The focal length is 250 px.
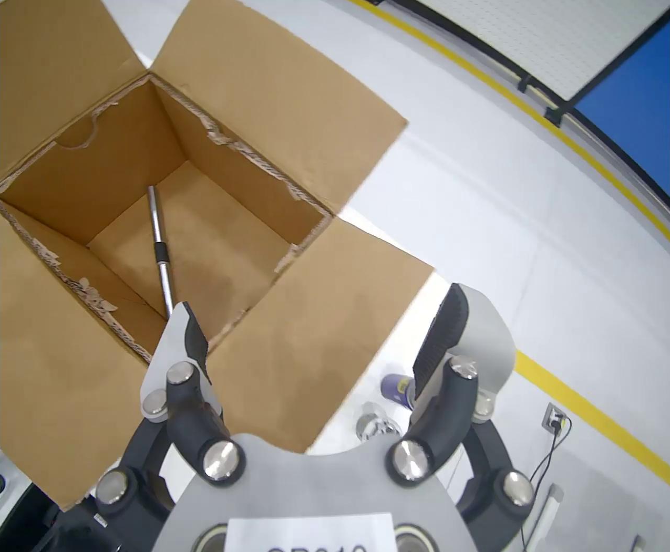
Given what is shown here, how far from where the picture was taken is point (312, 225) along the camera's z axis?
330 mm

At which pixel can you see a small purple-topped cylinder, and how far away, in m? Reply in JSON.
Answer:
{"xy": [396, 388], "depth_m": 0.370}

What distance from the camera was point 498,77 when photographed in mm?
1664

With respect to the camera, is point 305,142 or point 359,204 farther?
point 359,204

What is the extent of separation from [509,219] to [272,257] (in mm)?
1425

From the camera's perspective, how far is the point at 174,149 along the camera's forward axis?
39.6cm

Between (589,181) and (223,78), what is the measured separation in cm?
223.1

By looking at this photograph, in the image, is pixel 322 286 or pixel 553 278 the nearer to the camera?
pixel 322 286

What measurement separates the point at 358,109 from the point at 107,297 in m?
0.34

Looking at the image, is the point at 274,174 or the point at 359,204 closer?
the point at 274,174

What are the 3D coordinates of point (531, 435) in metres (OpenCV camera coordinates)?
(0.859, 0.700, 1.069)

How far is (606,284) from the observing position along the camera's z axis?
54.50 inches

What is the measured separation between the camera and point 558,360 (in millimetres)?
1194

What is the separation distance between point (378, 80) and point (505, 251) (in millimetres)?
1194

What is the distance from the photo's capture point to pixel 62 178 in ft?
0.91

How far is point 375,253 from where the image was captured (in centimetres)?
26.1

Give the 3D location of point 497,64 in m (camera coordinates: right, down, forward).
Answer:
(1.141, -1.484, 1.701)

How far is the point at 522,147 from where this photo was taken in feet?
5.00
